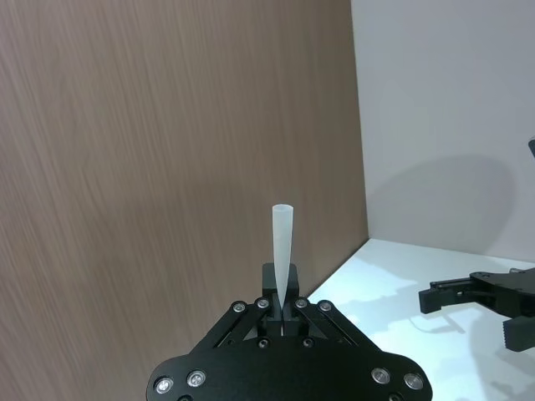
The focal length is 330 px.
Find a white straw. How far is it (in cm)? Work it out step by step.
Location: (282, 212)
Endpoints: (282, 205), (282, 305)
Span in the image = 305 - 205 = 100 px
Real span ≈ 4.9 cm
Distance = focal length × real span / span in the image = 330 × 4.9 / 100 = 16.2 cm
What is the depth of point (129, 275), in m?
0.40
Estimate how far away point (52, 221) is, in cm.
33.1
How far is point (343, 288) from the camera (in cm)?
71.6
